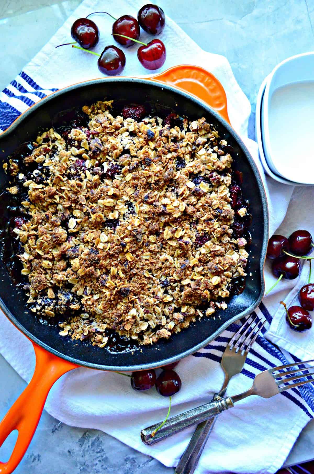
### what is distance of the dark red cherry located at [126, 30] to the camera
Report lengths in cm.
51 cm

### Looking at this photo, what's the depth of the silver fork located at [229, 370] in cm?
52 cm

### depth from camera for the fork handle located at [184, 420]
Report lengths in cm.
51 cm

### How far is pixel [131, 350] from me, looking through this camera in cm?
48 cm

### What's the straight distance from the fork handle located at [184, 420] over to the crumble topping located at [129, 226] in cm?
19 cm

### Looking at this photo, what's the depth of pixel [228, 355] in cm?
52 cm

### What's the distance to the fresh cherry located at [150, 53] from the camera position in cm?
51 cm

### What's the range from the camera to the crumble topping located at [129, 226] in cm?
47 cm

